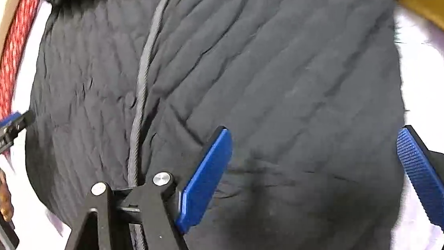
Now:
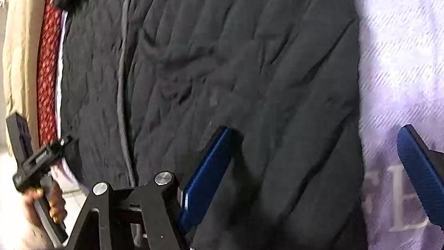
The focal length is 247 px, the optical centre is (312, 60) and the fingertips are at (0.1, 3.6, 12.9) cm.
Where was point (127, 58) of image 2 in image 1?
[144, 126]
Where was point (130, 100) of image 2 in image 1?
[144, 170]
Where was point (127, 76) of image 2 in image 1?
[142, 144]
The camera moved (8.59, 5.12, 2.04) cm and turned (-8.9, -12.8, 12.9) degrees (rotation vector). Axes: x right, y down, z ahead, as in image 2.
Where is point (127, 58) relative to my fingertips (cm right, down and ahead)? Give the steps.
Match in image 1: (144, 126)
Lens distortion: too large to triangulate
Depth by eye ≈ 18.2 cm
Right of the camera ≈ -17.2 cm
Down from the camera ≈ -0.2 cm
Offset = (right, down, depth) - fingertips = (-17.2, -0.2, 18.2) - (0.1, 3.6, 12.9) = (-17.3, -3.8, 5.3) cm
Would the fingertips close on that exact spot? no
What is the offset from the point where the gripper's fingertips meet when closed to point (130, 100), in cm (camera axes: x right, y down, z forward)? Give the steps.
Match in image 1: (144, 170)
Lens distortion: too large to triangulate
Depth by eye ≈ 17.7 cm
Right of the camera ≈ -16.6 cm
Down from the camera ≈ 3.6 cm
Offset = (right, down, depth) - fingertips = (-16.6, 3.6, 17.7) - (0.1, 3.6, 12.9) = (-16.7, 0.0, 4.8) cm
Would the fingertips close on that exact spot? no
